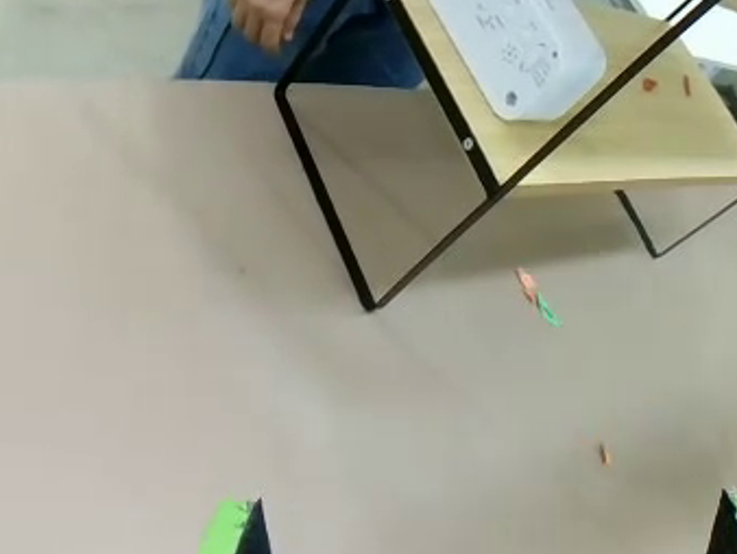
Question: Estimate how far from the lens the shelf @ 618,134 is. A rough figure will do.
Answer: roughly 58 centimeters

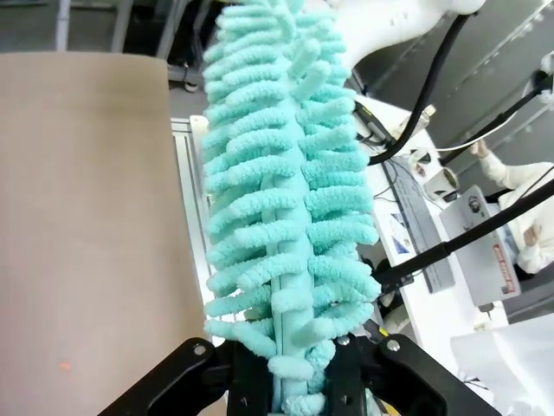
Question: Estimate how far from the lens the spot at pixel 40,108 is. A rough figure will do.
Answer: roughly 49 centimeters

